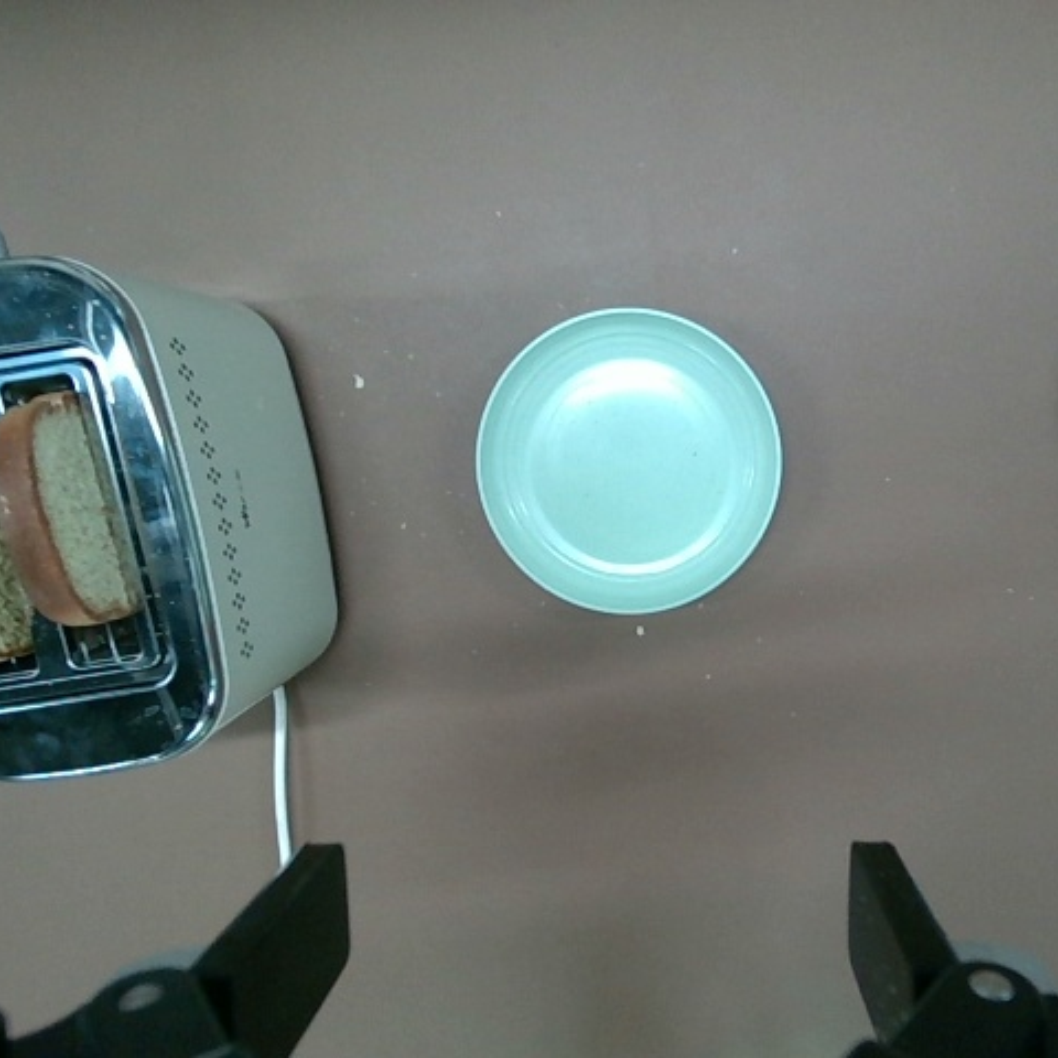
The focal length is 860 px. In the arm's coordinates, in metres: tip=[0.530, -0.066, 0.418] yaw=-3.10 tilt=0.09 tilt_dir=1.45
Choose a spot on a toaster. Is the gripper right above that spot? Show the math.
Toaster: pixel (179, 375)
Spot straight below the gripper: (649, 521)
Offset right in the image ≈ -0.227 m
Offset up in the image ≈ 0.100 m
Image right, in the arm's axes = (cos(yaw), sin(yaw)) = (cos(-3.10), sin(-3.10)) = (-0.999, -0.042)
Image up, in the arm's axes = (-sin(yaw), cos(yaw)) = (0.042, -0.999)
Move = offset right × image right + offset up × image up = -0.227 × (-0.999, -0.042) + 0.100 × (0.042, -0.999) = (0.231, -0.090) m
New position = tip + move = (0.530, -0.066) + (0.231, -0.090) = (0.761, -0.156) m
Distance to move = √(0.231² + (-0.090)²) = 0.248 m
Lined up (within 0.02 m)? 0.248 ≥ 0.02, so no
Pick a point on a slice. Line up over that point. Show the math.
Slice: pixel (54, 494)
Spot straight below the gripper: (649, 521)
Offset right in the image ≈ -0.251 m
Offset up in the image ≈ 0.048 m
Image right, in the arm's axes = (cos(yaw), sin(yaw)) = (cos(-3.10), sin(-3.10)) = (-0.999, -0.042)
Image up, in the arm's axes = (-sin(yaw), cos(yaw)) = (0.042, -0.999)
Move = offset right × image right + offset up × image up = -0.251 × (-0.999, -0.042) + 0.048 × (0.042, -0.999) = (0.253, -0.037) m
New position = tip + move = (0.530, -0.066) + (0.253, -0.037) = (0.783, -0.103) m
Distance to move = √(0.253² + (-0.037)²) = 0.256 m
Lined up to begin with (within 0.02 m)? 0.256 ≥ 0.02, so no
